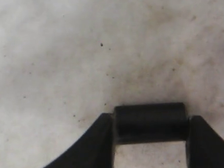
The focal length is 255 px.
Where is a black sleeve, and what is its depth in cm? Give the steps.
Position in the image: (150, 123)
Edges: (149, 104), (151, 142)
Size in the image = √((151 - 149)² + (142 - 104)²) = 38 px
True size ≈ 1.7 cm
Distance = focal length · true size / size in the image = 255 · 1.7 / 38 = 11.4 cm
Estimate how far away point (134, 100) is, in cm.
12.6
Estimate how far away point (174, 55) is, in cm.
12.2
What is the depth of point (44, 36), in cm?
11.8
